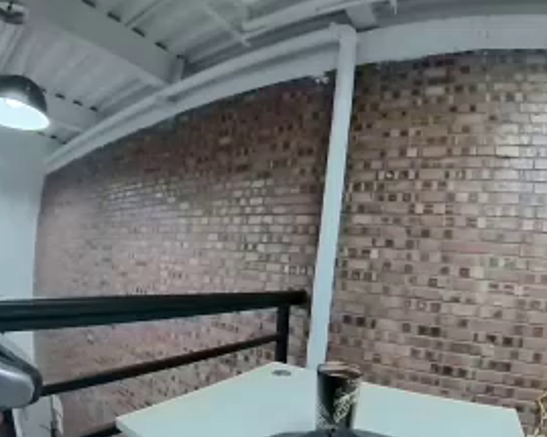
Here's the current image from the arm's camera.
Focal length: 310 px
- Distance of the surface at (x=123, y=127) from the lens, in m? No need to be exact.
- 3.04 m, roughly.
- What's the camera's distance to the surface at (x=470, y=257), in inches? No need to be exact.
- Close to 46 in.
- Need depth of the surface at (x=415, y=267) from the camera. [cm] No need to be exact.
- Approximately 131 cm.
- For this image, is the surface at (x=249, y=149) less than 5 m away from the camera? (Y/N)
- Y
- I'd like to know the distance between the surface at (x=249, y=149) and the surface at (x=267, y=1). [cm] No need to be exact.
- 90 cm
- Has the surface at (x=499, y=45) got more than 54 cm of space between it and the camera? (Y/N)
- Y
